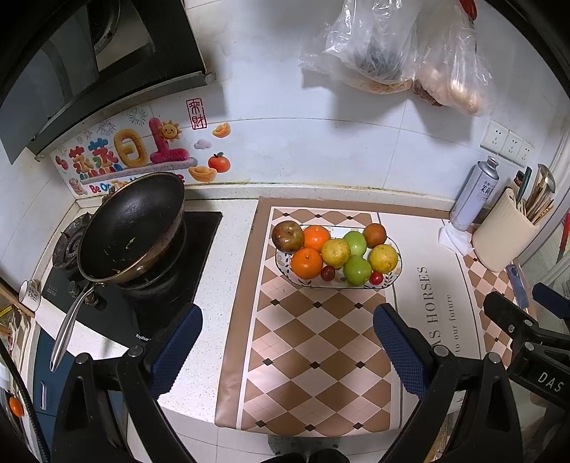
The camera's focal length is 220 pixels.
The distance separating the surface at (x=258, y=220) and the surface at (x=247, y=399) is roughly 0.41 m.
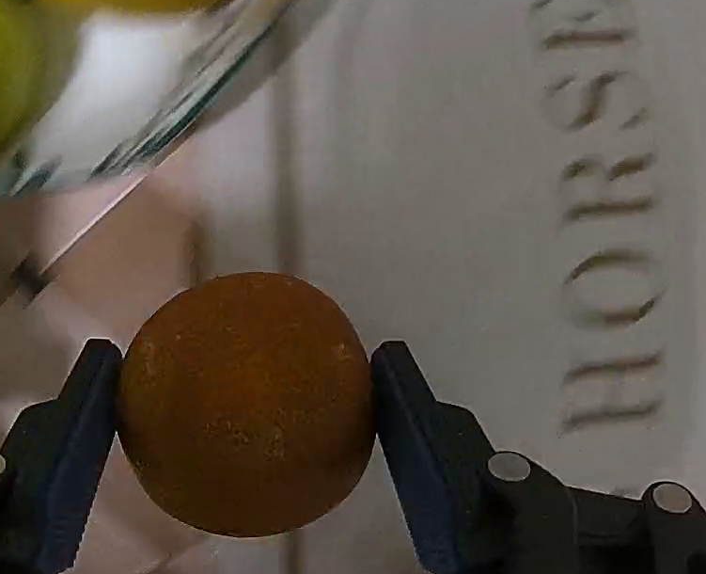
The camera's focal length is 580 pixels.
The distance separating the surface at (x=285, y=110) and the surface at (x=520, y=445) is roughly 0.11 m.
